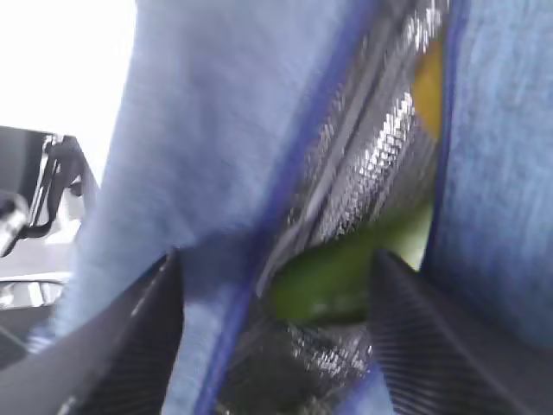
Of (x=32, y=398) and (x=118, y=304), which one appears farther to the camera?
(x=118, y=304)

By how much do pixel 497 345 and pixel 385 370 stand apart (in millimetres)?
38

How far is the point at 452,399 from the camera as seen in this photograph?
0.228 ft

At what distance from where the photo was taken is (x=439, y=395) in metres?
0.075

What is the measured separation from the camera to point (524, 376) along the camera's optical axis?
0.211 ft

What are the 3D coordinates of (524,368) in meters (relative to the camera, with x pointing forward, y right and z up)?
(0.067, 0.038, -0.028)

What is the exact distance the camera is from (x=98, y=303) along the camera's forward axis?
0.434 ft

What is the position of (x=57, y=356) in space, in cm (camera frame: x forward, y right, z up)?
(7.1, -3.7, -2.8)

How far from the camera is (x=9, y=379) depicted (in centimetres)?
6.5

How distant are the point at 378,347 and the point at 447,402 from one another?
0.039 meters

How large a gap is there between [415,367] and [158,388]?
58 mm

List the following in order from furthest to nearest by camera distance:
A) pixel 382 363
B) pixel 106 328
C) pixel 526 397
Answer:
1. pixel 382 363
2. pixel 106 328
3. pixel 526 397

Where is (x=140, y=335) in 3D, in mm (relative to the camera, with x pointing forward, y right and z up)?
(86, -28, -29)

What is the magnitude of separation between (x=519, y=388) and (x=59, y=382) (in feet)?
0.220

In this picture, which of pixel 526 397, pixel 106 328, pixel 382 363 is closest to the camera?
pixel 526 397

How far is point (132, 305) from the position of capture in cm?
8.8

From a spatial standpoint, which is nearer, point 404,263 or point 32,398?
point 32,398

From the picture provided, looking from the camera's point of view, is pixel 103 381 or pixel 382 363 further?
pixel 382 363

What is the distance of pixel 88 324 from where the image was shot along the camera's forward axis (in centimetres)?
8.2

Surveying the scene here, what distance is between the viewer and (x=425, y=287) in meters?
0.095

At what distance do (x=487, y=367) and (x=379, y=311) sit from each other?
4.2 centimetres

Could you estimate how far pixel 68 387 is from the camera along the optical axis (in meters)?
0.062

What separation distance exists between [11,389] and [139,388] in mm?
29
